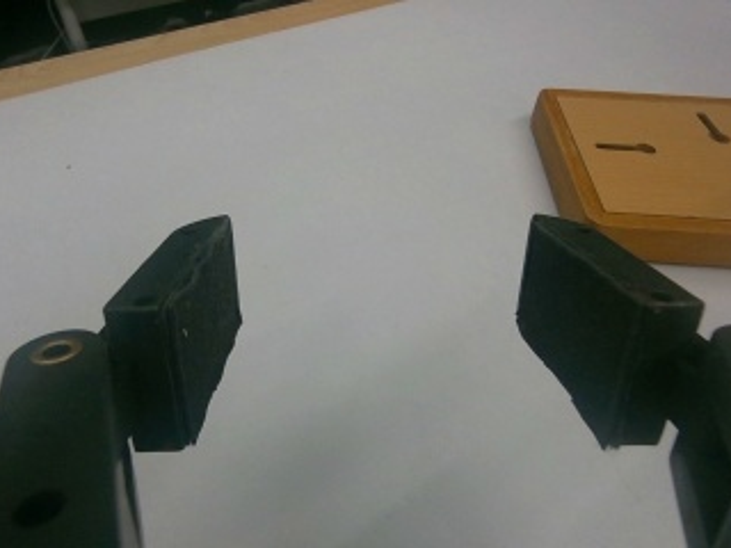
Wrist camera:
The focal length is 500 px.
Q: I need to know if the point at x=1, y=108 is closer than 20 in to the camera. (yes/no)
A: yes
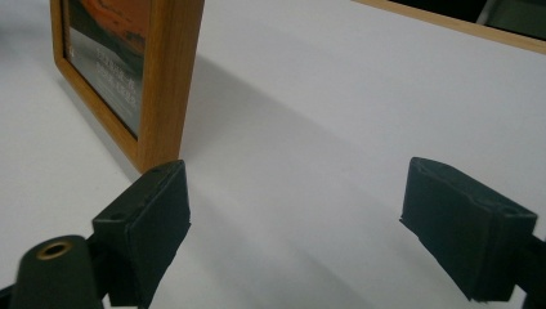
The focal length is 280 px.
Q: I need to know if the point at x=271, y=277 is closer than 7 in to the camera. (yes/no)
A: yes
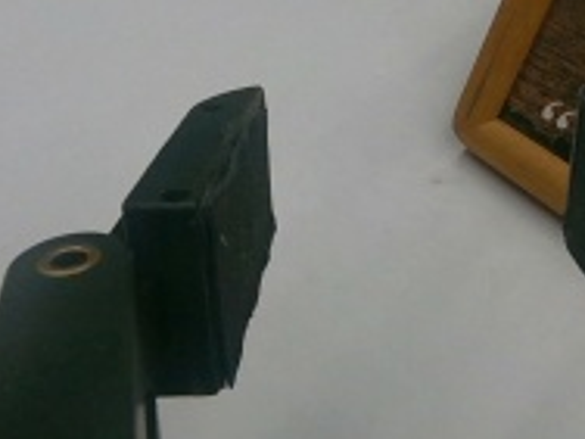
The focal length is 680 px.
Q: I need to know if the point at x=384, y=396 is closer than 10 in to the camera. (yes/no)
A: yes
